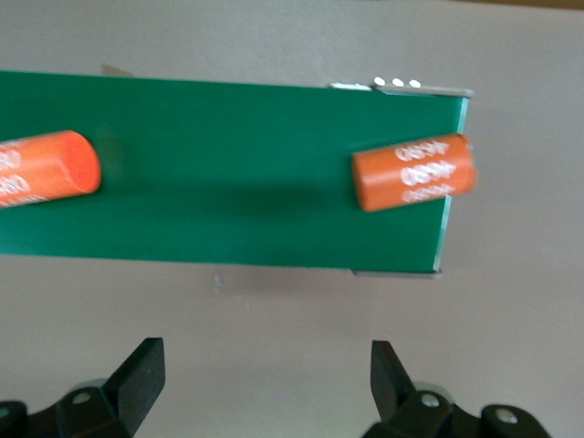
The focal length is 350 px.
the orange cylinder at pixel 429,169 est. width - 4.6 cm
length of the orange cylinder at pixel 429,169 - 9.0 cm
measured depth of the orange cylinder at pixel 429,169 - 26.5 cm
